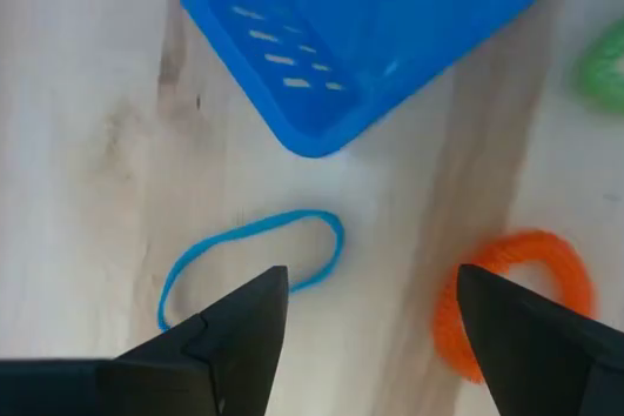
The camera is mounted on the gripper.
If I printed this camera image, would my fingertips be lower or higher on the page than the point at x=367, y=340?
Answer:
The fingertips are higher in the camera image.
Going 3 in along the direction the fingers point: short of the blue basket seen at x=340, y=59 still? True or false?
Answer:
false
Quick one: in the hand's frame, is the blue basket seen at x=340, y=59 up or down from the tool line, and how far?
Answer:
Go 61 mm up.
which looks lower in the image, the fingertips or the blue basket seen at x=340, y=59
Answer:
The fingertips are lower in the image.
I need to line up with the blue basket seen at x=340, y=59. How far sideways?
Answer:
Looks like 11 mm to the left.
